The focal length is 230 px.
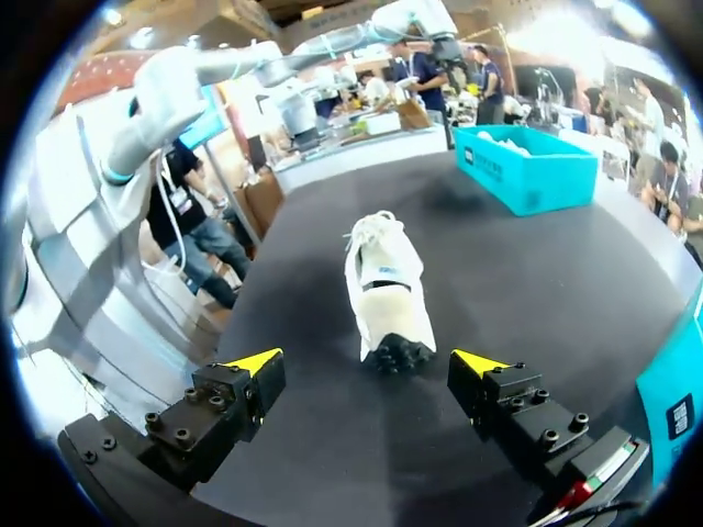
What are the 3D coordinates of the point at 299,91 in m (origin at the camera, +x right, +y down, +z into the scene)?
(-0.476, -1.255, 1.213)

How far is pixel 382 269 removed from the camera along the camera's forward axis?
28.5 centimetres

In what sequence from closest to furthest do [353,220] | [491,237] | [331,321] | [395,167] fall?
1. [331,321]
2. [491,237]
3. [353,220]
4. [395,167]

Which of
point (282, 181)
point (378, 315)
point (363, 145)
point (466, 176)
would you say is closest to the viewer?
point (378, 315)

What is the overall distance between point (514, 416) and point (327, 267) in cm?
42.4

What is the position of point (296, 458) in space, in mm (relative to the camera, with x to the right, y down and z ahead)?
(-84, 222, 195)

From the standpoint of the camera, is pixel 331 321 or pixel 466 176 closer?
pixel 331 321

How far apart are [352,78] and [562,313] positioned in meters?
2.085

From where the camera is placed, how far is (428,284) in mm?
355

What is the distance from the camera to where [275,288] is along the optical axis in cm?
44.4

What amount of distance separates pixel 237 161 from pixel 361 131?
339.7 centimetres

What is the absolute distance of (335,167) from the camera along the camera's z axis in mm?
1334

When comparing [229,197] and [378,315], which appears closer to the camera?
[378,315]

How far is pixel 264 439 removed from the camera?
0.217m

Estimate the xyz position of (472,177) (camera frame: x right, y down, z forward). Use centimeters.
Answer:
(31.7, -27.8, 60.1)

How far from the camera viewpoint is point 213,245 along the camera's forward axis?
1128 mm

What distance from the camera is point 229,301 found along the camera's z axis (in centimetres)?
126.5

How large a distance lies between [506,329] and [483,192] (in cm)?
41.0

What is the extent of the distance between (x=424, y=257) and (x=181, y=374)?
700 mm

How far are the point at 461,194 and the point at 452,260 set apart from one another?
0.261 metres

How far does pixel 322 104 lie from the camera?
86.51 inches

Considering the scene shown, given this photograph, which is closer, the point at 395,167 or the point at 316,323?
the point at 316,323

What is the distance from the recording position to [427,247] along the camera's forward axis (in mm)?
422
